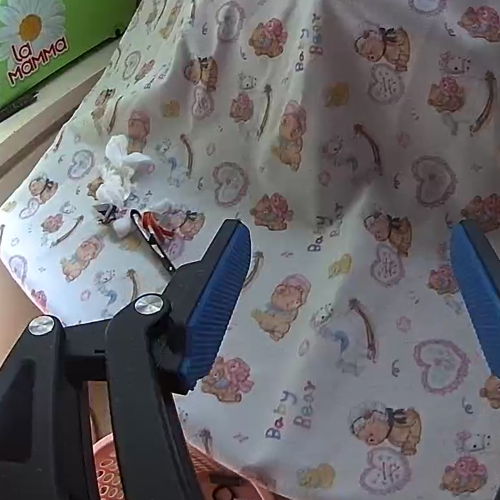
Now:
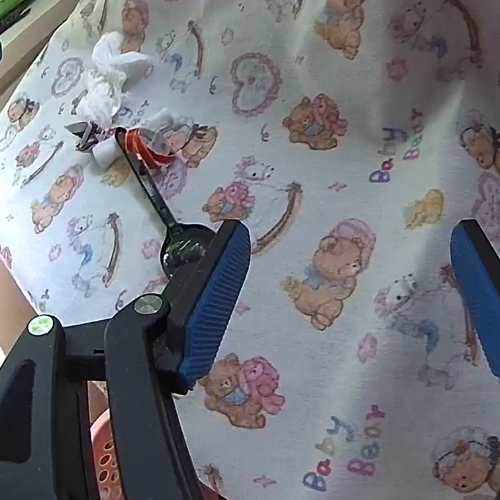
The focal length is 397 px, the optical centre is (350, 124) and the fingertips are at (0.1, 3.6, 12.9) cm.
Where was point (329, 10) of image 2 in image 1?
[280, 138]
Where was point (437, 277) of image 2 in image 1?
[347, 306]
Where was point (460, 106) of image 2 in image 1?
[365, 201]
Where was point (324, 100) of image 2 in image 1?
[277, 197]
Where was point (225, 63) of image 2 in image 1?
[209, 168]
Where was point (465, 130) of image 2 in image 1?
[368, 217]
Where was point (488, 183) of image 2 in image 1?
[383, 250]
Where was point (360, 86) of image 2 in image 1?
[301, 188]
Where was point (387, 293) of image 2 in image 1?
[316, 315]
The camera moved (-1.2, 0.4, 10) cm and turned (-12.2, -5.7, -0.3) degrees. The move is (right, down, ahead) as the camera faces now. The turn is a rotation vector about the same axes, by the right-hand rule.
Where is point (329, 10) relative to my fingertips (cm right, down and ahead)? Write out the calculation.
In image 1: (280, 138)
Lens distortion: too large to triangulate
Depth by eye ≈ 18.3 cm
Right of the camera = (x − centre x) × depth / focal length = (329 − 350) × 18.3 / 397 = -1.0 cm
Down from the camera = (y − centre y) × depth / focal length = (10 − 124) × 18.3 / 397 = -5.3 cm
Offset = (right, down, depth) − fingertips = (-1.0, -5.3, 18.3) − (0.1, 3.6, 12.9) = (-1.1, -8.9, 5.4) cm
Is that point where the fingertips would close? no
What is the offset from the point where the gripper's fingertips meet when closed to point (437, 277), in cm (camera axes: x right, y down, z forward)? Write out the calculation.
In image 1: (347, 306)
Lens distortion: too large to triangulate
Depth by eye ≈ 13.5 cm
Right of the camera ≈ 3.2 cm
Down from the camera ≈ 5.6 cm
Offset = (right, down, depth) − fingertips = (3.2, 5.6, 13.5) − (0.1, 3.6, 12.9) = (3.1, 2.0, 0.6) cm
Is that point where the fingertips would close? no
